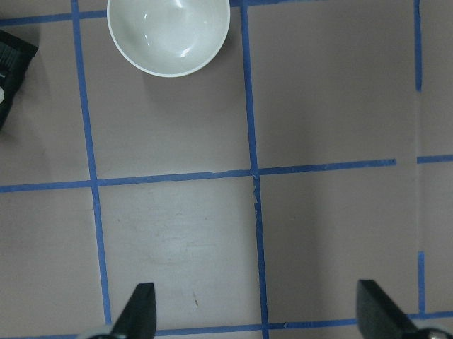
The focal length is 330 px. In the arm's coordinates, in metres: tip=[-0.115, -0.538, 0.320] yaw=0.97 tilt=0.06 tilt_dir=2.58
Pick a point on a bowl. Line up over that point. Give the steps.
Bowl: pixel (168, 38)
Where the gripper would land: (239, 197)
Offset right in the image ~ -0.096 m
Offset up in the image ~ 0.230 m
Image right, in the arm's axes = (cos(yaw), sin(yaw)) = (cos(0.97), sin(0.97)) = (0.565, 0.825)
Image up, in the arm's axes = (-sin(yaw), cos(yaw)) = (-0.825, 0.565)
Move = offset right * image right + offset up * image up = -0.096 * (0.565, 0.825) + 0.230 * (-0.825, 0.565) = (-0.244, 0.051) m
Goal = tip + move = (-0.115, -0.538) + (-0.244, 0.051) = (-0.359, -0.487) m
Length of the move = sqrt((-0.244)**2 + 0.051**2) = 0.249 m
Lined up to begin with (within 0.02 m)? 0.249 >= 0.02, so no
